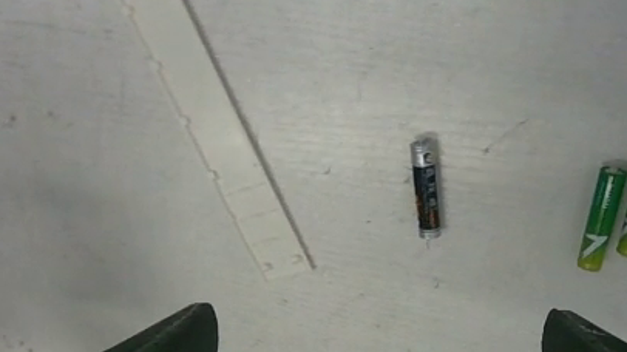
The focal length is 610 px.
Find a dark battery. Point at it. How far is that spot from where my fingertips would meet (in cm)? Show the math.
Where the fingertips would meet: pixel (376, 317), depth: about 14.9 cm
Dark battery: pixel (425, 148), depth: about 24.7 cm
Forward = object depth - fingertip depth = 24.7 - 14.9 = 9.8 cm
Right of the fingertips: about 1.8 cm
Down from the fingertips: about -5.6 cm
Straight-line distance = sqrt(forward^2 + right^2 + down^2) = sqrt(9.8^2 + 1.8^2 + (-5.6)^2) = 11.4 cm
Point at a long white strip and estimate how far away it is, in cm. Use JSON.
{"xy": [156, 10], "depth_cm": 25.7}
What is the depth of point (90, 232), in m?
0.321
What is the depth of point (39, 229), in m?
0.329
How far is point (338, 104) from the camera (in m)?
0.256
